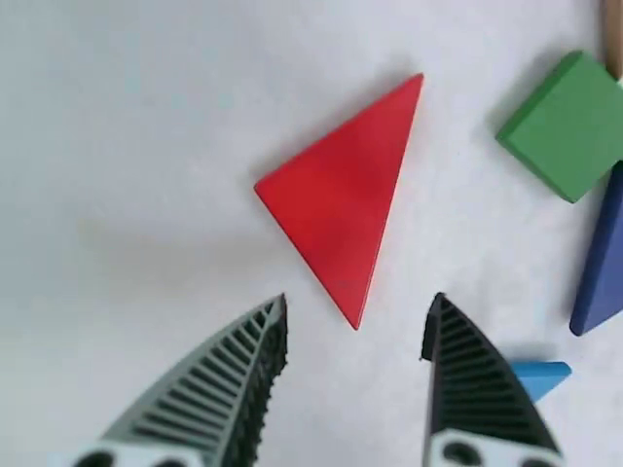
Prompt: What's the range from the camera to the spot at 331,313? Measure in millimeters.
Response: 176

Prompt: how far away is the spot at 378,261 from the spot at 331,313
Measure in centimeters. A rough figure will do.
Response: 3

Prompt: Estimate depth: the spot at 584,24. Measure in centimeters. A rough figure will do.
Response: 14

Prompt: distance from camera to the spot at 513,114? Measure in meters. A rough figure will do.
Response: 0.15

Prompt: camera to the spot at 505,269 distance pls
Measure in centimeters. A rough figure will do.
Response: 17

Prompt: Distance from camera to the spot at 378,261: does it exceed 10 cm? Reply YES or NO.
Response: YES

